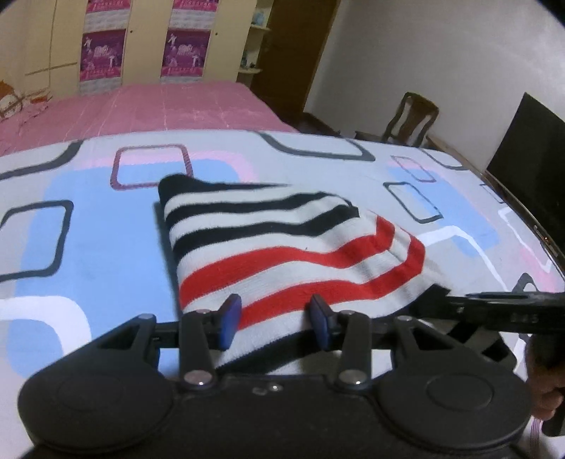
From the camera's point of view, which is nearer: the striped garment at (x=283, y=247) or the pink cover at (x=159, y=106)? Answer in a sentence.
The closer one is the striped garment.
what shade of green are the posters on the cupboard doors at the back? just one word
pink
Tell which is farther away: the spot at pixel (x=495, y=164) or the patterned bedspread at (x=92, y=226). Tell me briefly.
The spot at pixel (x=495, y=164), I'd say.
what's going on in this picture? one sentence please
a striped cloth lies on a patterned bedspread in front of a black gripper, with a hand holding another black device at the right and a chair and cupboard in the background.
